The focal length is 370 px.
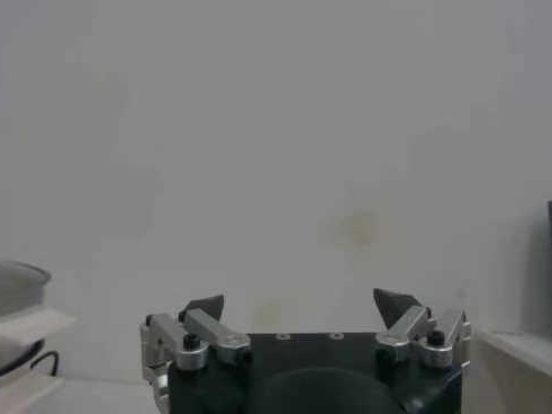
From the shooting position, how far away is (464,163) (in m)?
0.732

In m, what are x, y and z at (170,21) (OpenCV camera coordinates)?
(-0.205, -0.358, 0.725)

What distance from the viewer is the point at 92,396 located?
0.591 meters

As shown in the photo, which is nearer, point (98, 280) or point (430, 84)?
point (98, 280)

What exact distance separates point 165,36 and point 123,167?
0.266 m

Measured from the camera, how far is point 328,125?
72.4 cm

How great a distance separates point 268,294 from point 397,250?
0.263 meters

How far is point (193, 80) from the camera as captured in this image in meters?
0.718

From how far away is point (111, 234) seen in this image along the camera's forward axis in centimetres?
68.4

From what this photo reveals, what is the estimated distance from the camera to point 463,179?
0.730 m

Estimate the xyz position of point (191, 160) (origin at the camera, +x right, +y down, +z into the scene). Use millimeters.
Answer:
(-159, -88, 705)

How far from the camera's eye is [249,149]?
0.712m

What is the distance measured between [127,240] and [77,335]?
0.191 meters

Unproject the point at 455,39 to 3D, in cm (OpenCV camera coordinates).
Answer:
(36.9, -34.2, 75.1)

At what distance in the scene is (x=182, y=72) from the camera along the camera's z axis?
0.719 m

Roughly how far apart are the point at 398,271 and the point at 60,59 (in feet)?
2.500

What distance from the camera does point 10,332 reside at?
0.305 m

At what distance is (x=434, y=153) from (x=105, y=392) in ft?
2.423

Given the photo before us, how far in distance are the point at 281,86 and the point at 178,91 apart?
0.653 ft
